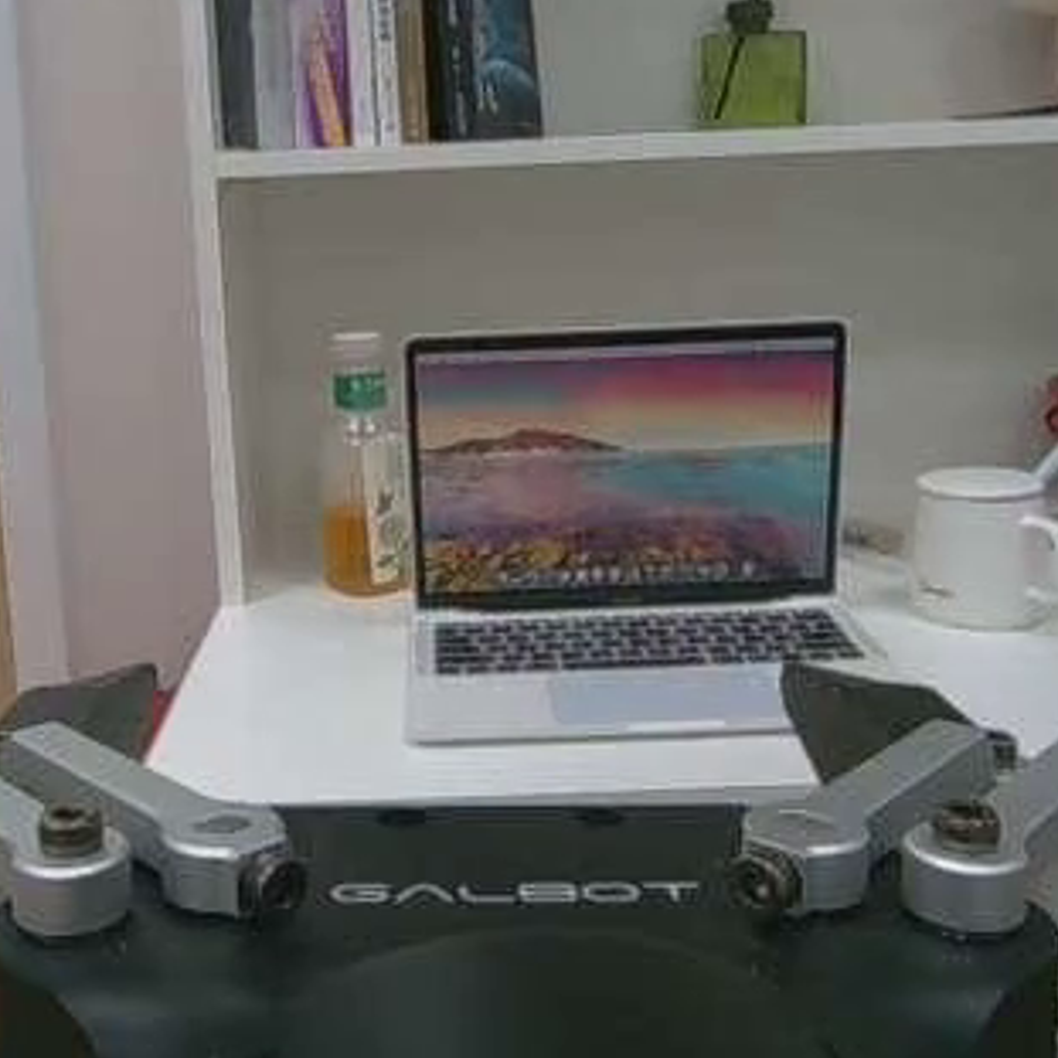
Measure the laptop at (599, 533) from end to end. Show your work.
Physical size ≈ 29.3 cm
Edge pixels: (416, 540), (834, 525)
Apparent size = √((834 − 416)² + (540 − 525)²) = 418 px
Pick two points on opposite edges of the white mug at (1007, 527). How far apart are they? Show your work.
Physical size ≈ 10.6 cm
Edge pixels: (1001, 626), (1012, 470)
Apparent size = √((1012 − 1001)² + (626 − 470)²) = 156 px
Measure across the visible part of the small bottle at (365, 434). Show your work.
Physical size ≈ 20.2 cm
Edge pixels: (365, 335), (365, 593)
Apparent size = 593 − 335 = 258 px
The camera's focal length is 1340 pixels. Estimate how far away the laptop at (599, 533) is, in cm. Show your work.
Distance = focal length × physical size / apparent size = 1340 × 29.3 / 418 = 93.9 cm
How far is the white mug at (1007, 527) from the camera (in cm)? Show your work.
Distance = focal length × physical size / apparent size = 1340 × 10.6 / 156 = 91.1 cm
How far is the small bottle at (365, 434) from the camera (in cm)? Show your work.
Distance = focal length × physical size / apparent size = 1340 × 20.2 / 258 = 104.9 cm
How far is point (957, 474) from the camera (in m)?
0.96
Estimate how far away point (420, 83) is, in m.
1.02
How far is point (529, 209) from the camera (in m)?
1.23
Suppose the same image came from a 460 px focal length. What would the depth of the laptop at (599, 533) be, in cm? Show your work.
Distance = focal length × physical size / apparent size = 460 × 29.3 / 418 = 32.2 cm
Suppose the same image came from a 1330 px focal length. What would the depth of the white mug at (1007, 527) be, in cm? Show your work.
Distance = focal length × physical size / apparent size = 1330 × 10.6 / 156 = 90.4 cm
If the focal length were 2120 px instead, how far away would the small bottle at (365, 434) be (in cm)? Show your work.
Distance = focal length × physical size / apparent size = 2120 × 20.2 / 258 = 166.0 cm
